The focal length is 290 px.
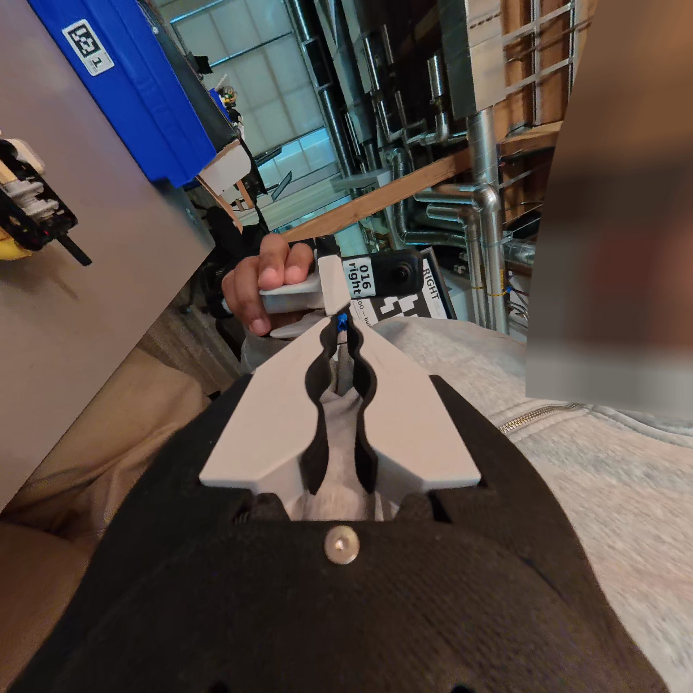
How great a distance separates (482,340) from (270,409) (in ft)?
0.924

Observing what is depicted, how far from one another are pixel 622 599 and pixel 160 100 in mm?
614

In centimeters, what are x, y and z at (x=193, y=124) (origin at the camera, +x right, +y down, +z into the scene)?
(-20.2, -29.3, 38.4)

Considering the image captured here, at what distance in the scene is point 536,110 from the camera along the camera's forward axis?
8.594 ft

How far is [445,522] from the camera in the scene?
0.059 meters

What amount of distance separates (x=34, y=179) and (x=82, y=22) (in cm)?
36.2

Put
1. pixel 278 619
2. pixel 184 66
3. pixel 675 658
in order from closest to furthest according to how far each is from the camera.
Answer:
pixel 278 619 < pixel 675 658 < pixel 184 66

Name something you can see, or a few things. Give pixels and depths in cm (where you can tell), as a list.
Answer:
- grey table (75, 300): 17.8 cm
- small blue pin (341, 323)

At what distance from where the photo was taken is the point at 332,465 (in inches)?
9.45

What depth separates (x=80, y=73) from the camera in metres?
0.341

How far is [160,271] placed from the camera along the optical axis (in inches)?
12.16

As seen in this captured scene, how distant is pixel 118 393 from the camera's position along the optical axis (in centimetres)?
22.1

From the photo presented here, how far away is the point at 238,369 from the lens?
249.2 cm

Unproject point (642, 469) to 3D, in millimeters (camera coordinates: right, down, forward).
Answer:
(196, 81, 192)

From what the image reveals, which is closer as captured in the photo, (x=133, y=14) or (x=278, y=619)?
(x=278, y=619)

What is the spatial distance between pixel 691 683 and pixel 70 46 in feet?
2.267

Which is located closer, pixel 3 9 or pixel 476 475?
pixel 476 475

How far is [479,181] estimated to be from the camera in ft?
8.581
